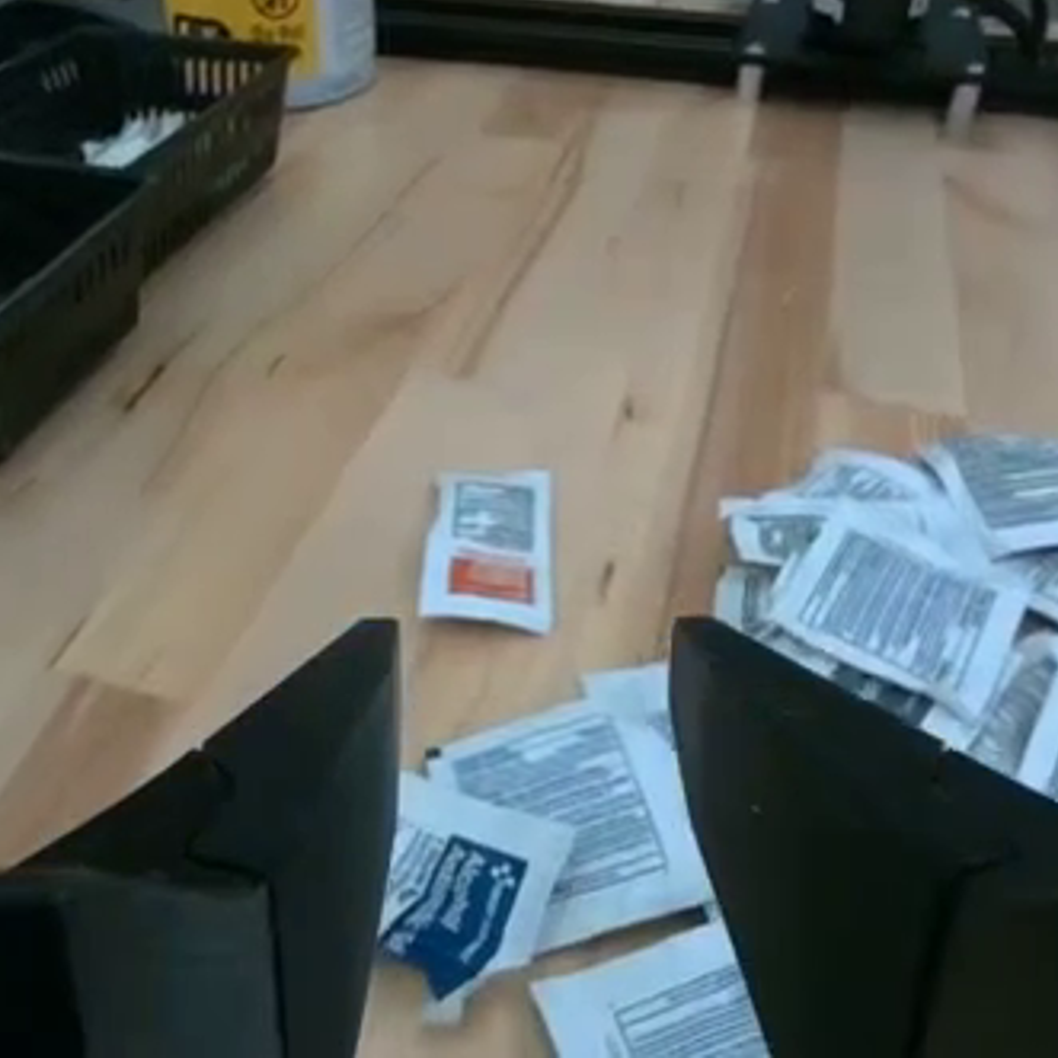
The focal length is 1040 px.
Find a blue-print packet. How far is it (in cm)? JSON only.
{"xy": [471, 899], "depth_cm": 19.3}
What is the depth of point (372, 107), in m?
0.545
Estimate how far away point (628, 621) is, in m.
0.258
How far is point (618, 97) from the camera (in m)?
0.556
